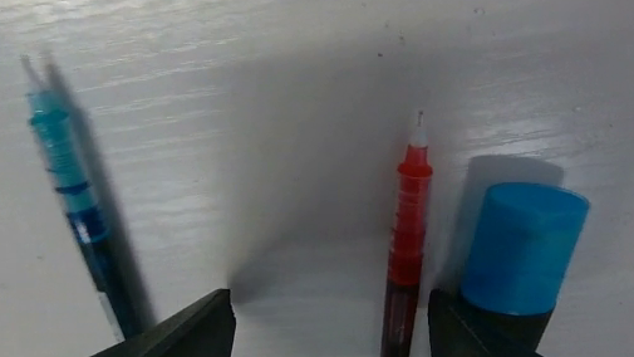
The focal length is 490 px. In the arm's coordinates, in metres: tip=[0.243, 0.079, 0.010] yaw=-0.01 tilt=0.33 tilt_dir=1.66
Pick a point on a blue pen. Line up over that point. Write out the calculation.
Blue pen: at (49, 122)
Spot straight below the gripper: (329, 297)
Gap right in the image ~ -0.066 m
Gap up in the image ~ 0.056 m
Image right, in the arm's axes = (cos(yaw), sin(yaw)) = (cos(-0.01), sin(-0.01)) = (1.000, -0.010)
Image up, in the arm's axes = (-sin(yaw), cos(yaw)) = (0.010, 1.000)
Move = gap right * image right + gap up * image up = -0.066 * (1.000, -0.010) + 0.056 * (0.010, 1.000) = (-0.065, 0.057) m
Target = tip + move = (0.243, 0.079) + (-0.065, 0.057) = (0.178, 0.136) m
Distance to move = sqrt((-0.065)**2 + 0.057**2) = 0.086 m
Already lined up (within 0.02 m)? 0.086 >= 0.02, so no
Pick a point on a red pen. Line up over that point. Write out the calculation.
Red pen: at (406, 254)
Spot straight below the gripper: (329, 297)
Gap right in the image ~ 0.022 m
Gap up in the image ~ 0.019 m
Image right, in the arm's axes = (cos(yaw), sin(yaw)) = (cos(-0.01), sin(-0.01)) = (1.000, -0.010)
Image up, in the arm's axes = (-sin(yaw), cos(yaw)) = (0.010, 1.000)
Move = gap right * image right + gap up * image up = 0.022 * (1.000, -0.010) + 0.019 * (0.010, 1.000) = (0.022, 0.019) m
Target = tip + move = (0.243, 0.079) + (0.022, 0.019) = (0.265, 0.098) m
Distance to move = sqrt(0.022**2 + 0.019**2) = 0.029 m
Already lined up (within 0.02 m)? 0.029 >= 0.02, so no
